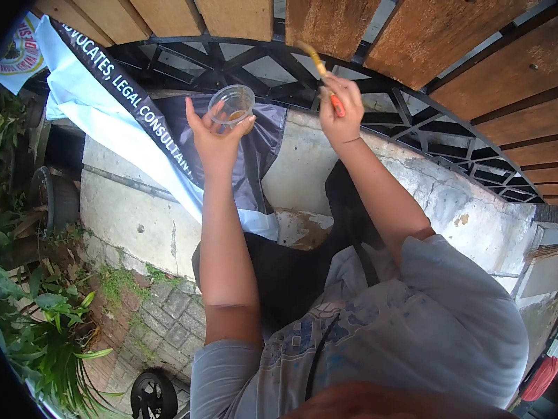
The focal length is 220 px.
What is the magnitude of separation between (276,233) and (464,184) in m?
0.94

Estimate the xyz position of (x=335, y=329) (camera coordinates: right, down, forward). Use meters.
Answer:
(0.075, 0.167, 0.254)

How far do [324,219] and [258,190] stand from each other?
272 millimetres

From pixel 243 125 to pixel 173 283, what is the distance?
848mm

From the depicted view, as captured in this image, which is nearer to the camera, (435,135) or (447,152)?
(447,152)

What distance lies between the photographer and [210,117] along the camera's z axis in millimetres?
364

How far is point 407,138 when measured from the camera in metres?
0.70

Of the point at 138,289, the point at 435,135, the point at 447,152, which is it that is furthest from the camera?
the point at 138,289

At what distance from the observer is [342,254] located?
0.47 meters

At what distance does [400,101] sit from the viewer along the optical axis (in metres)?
0.44

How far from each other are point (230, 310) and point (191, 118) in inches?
13.74

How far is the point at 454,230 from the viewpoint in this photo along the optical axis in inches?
31.76

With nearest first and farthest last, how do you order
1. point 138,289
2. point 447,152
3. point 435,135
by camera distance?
1. point 447,152
2. point 435,135
3. point 138,289

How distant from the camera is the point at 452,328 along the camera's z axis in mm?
134

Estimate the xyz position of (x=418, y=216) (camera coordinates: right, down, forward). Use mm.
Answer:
(250, 14, 326)

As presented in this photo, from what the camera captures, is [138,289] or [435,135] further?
[138,289]

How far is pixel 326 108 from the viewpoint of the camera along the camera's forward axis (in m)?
0.34

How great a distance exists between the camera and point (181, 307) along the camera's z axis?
0.95m

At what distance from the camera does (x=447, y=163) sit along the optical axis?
2.179 feet

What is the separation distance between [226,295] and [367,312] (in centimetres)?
23.8

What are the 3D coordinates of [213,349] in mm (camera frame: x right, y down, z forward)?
(-103, 212, 263)

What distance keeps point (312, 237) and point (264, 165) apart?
32.9cm

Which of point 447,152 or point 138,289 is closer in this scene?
point 447,152
